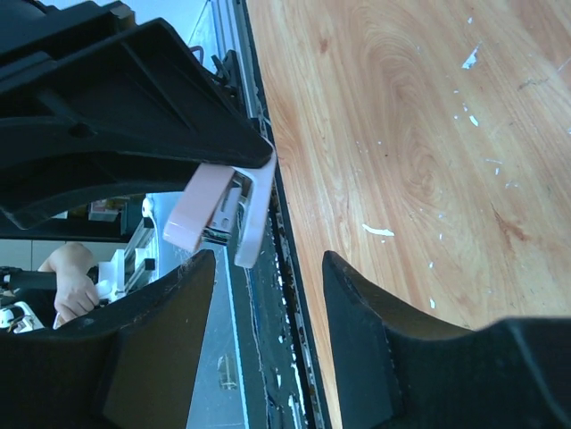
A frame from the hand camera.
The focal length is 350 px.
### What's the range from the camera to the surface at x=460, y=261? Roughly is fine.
23 centimetres.

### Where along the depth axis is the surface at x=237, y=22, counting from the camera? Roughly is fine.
56 centimetres.

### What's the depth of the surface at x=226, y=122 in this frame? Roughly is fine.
17 centimetres.

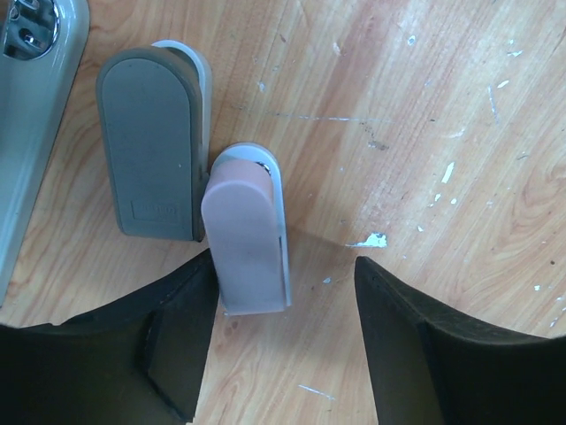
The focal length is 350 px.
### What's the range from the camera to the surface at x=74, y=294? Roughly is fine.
16 centimetres.

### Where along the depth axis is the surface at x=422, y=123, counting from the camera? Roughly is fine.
14 centimetres.

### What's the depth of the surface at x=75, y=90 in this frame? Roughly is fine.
13 centimetres.

